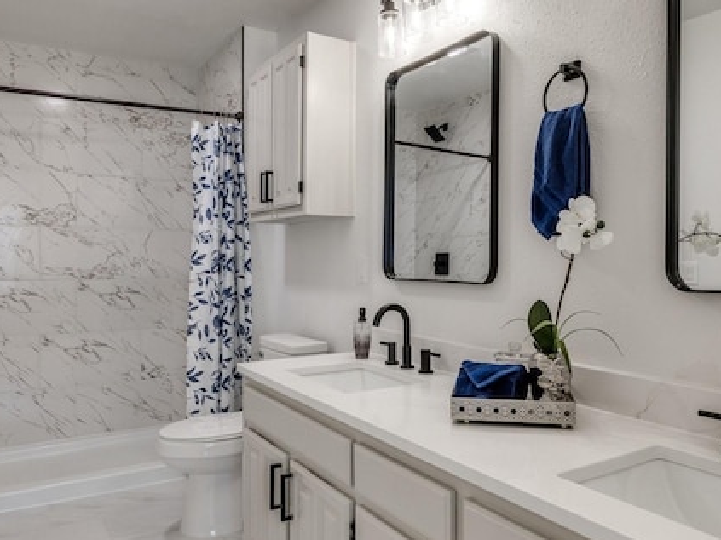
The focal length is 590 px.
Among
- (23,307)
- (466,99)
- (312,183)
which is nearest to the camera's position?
(466,99)

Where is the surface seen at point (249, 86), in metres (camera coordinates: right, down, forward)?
(-0.57, -0.94, 3.06)

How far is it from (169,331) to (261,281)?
109cm

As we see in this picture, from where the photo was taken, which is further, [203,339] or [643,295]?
[203,339]

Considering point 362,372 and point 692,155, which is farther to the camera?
point 362,372

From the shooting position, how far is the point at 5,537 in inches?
107

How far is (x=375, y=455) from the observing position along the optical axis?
1459 mm

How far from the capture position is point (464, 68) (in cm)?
204

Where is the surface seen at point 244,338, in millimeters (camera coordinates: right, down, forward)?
(-623, 368, 3214)

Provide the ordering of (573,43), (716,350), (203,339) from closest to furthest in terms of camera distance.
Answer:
(716,350), (573,43), (203,339)

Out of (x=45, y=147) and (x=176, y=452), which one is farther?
(x=45, y=147)

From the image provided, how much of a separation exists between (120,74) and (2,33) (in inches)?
27.4

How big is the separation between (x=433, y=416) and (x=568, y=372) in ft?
1.16

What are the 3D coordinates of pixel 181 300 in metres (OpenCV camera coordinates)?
(-1.27, 0.22, 4.26)

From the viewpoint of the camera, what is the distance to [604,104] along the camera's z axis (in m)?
1.56

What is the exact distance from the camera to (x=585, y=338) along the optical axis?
1.61 meters

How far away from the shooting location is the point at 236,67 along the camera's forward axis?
3558 mm

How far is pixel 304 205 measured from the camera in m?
2.54

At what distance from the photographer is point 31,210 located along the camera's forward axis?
149 inches

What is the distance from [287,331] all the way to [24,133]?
2137mm

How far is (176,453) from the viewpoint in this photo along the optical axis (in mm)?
2611

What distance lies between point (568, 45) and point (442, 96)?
56 centimetres

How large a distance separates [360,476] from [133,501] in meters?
2.09
